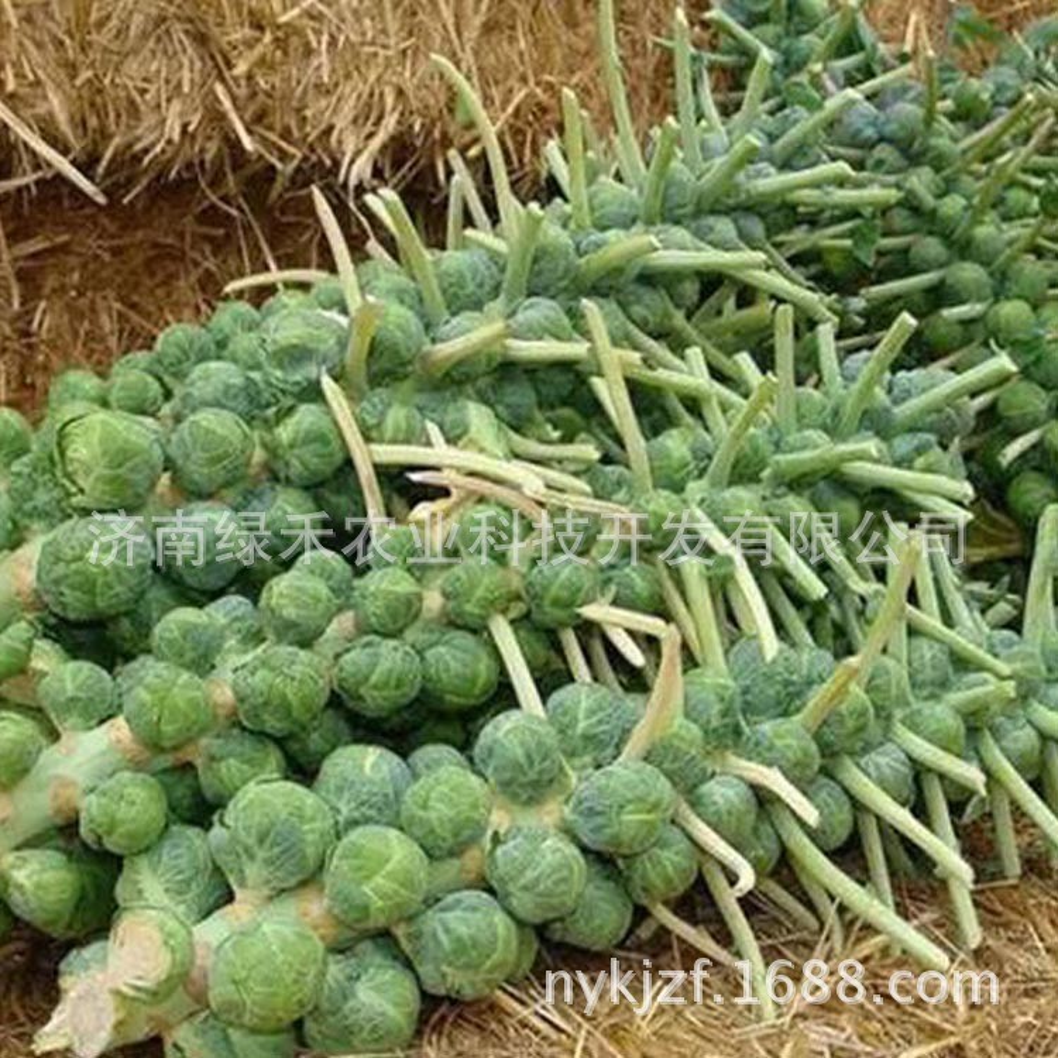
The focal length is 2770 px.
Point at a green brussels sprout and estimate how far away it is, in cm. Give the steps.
Position in the image: (271, 837)
Edges: (217, 864), (329, 809)
Apparent size = sqrt((329 - 217)^2 + (864 - 809)^2) = 125 px
Actual size ≈ 3.8 cm
Distance from the camera = focal length * actual size / apparent size = 2770 * 3.8 / 125 = 84.2 cm
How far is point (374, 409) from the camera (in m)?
0.955
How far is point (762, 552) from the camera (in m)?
0.968
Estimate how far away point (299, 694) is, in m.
0.879
